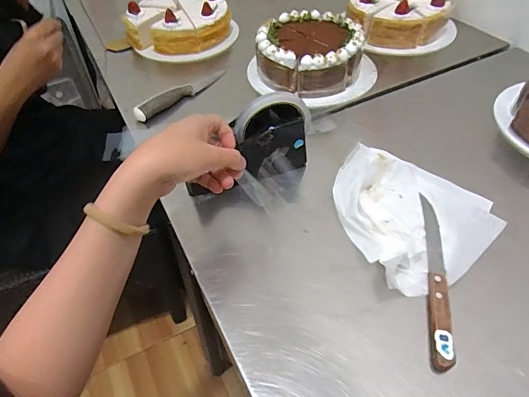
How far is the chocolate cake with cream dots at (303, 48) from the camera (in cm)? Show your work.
Edges: (255, 52), (363, 52)
Real size across the line of sight ~ 17.7 cm
Apparent size = 363 - 255 = 108 px
Focal length ~ 390 px
Distance = focal length * real size / apparent size = 390 * 17.7 / 108 = 63.9 cm
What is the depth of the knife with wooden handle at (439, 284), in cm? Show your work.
Edges: (428, 200), (443, 372)
Real size across the line of sight ~ 17.6 cm
Apparent size = sqrt((443 - 428)**2 + (372 - 200)**2) = 173 px
Distance = focal length * real size / apparent size = 390 * 17.6 / 173 = 39.7 cm
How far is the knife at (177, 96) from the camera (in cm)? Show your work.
Edges: (135, 118), (225, 70)
Real size across the line of sight ~ 16.4 cm
Apparent size = sqrt((225 - 135)**2 + (118 - 70)**2) = 102 px
Distance = focal length * real size / apparent size = 390 * 16.4 / 102 = 62.7 cm
